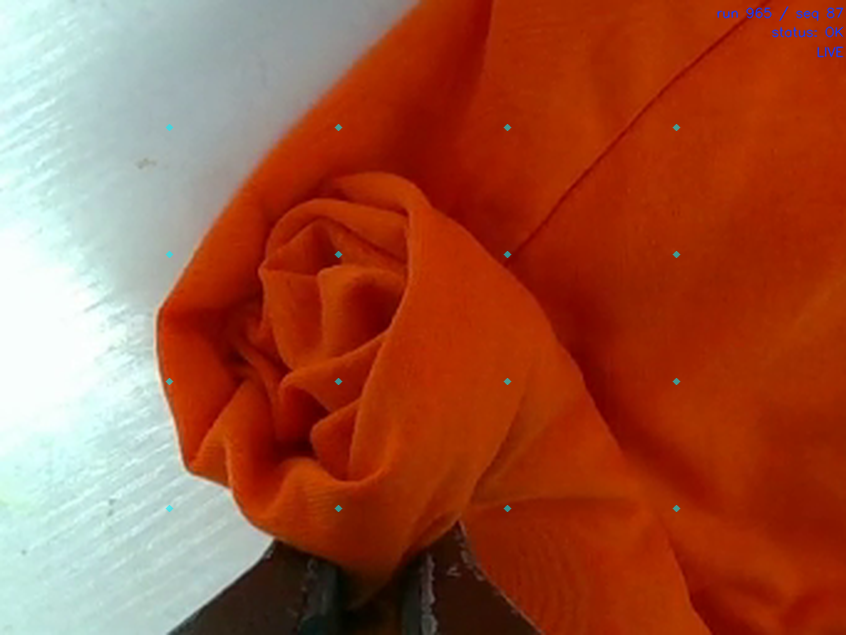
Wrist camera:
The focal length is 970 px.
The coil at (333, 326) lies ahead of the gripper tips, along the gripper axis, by 10 millimeters.
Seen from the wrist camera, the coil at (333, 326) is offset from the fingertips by 7 millimeters to the left.
